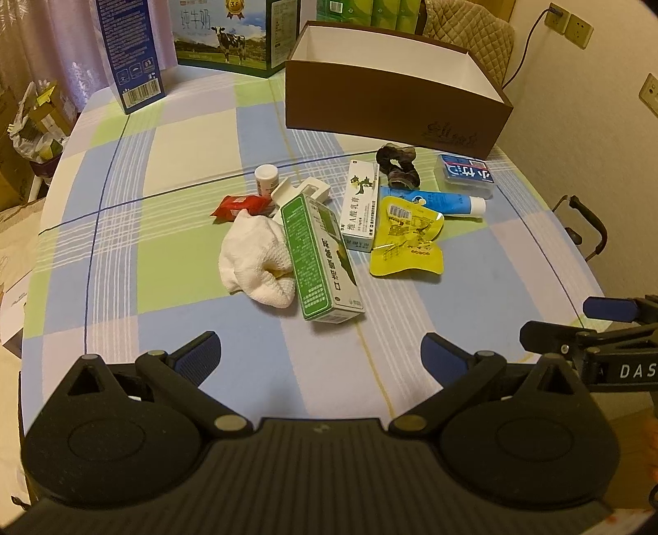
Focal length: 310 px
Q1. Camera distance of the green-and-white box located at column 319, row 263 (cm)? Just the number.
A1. 28.6

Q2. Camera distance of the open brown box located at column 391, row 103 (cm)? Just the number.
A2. 43.4

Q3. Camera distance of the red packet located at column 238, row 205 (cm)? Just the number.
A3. 36.2

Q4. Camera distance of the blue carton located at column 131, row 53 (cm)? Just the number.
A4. 39.8

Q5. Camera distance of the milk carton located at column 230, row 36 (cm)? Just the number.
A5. 50.6

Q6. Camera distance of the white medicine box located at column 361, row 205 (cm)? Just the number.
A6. 37.6

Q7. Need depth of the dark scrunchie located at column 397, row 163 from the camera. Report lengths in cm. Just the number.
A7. 44.6

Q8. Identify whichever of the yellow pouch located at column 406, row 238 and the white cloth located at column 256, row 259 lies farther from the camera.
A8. yellow pouch

